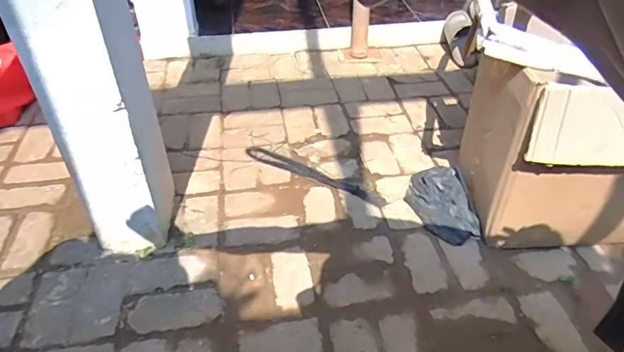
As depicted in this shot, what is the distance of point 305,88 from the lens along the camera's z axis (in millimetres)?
1905

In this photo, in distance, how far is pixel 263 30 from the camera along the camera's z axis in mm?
2108

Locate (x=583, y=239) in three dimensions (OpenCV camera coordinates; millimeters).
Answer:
(678, 158, 1162)

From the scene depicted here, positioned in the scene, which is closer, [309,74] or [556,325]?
[556,325]

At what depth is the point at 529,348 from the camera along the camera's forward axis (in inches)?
38.56

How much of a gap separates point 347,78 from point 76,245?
1212 mm

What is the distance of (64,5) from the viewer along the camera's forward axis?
0.798 metres

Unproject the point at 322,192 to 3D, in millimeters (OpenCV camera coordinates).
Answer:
(32, 49, 1375)

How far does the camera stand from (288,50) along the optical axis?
217.4 centimetres

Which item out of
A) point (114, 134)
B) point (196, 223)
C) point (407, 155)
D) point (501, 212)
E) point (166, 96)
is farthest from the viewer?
point (166, 96)

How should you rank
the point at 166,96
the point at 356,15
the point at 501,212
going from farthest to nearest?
the point at 356,15 > the point at 166,96 > the point at 501,212

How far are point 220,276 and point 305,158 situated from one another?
517 millimetres

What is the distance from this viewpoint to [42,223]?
1.289 metres

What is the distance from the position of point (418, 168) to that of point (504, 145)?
0.434 meters

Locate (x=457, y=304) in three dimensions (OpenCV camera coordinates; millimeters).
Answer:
(333, 294, 1063)

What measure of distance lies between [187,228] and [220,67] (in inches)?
40.49

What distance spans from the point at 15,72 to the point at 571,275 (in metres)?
1.834

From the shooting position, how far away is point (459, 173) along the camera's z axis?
1401mm

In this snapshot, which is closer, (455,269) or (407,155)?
(455,269)

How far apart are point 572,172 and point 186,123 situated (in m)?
1.231

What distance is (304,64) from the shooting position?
207.1 centimetres

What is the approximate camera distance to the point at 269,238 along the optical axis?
1237 millimetres
